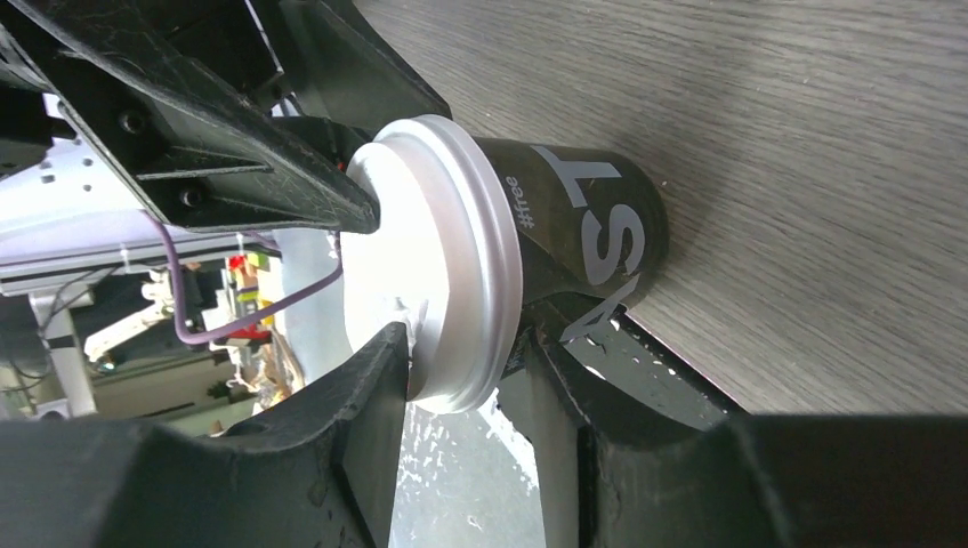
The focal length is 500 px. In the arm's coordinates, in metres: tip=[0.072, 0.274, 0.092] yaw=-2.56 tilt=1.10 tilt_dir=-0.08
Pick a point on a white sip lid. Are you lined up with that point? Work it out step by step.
White sip lid: pixel (432, 268)
Going straight down, the gripper lands at: (610, 302)
Gap right in the picture ≈ 0.008 m (measured in the arm's xy plane; from this camera angle, the point appears left of the landing spot)
Gap up in the picture ≈ 0.026 m
Picture right, in the arm's axes = (cos(yaw), sin(yaw)) = (cos(-2.56), sin(-2.56)) = (-0.836, -0.549)
Picture up, in the arm's axes = (-sin(yaw), cos(yaw)) = (0.549, -0.836)
Move = gap right × picture right + gap up × picture up = 0.008 × (-0.836, -0.549) + 0.026 × (0.549, -0.836) = (0.008, -0.026) m
New position = tip + move = (0.072, 0.274) + (0.008, -0.026) = (0.080, 0.248) m
Length of the move = √(0.008² + (-0.026)²) = 0.027 m
Lined up (within 0.02 m)? 0.027 ≥ 0.02, so no
